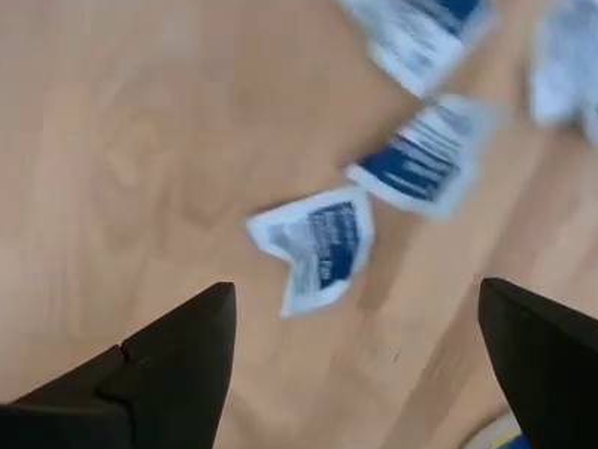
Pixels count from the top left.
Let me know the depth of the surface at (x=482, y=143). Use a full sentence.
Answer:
Judging by eye, the surface at (x=482, y=143) is 186 mm from the camera.
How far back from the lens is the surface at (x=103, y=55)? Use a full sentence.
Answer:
The distance from the camera to the surface at (x=103, y=55) is 161 mm.
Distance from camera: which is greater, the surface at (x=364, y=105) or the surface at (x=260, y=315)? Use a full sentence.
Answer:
Of the pair the surface at (x=364, y=105) and the surface at (x=260, y=315), the one farther out is the surface at (x=260, y=315).
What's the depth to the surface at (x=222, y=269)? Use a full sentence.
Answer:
The distance from the camera to the surface at (x=222, y=269) comes out to 200 mm.
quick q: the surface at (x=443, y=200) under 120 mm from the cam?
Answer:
nope
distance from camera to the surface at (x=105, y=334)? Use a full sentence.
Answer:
From where the picture was taken, the surface at (x=105, y=334) is about 209 mm away.
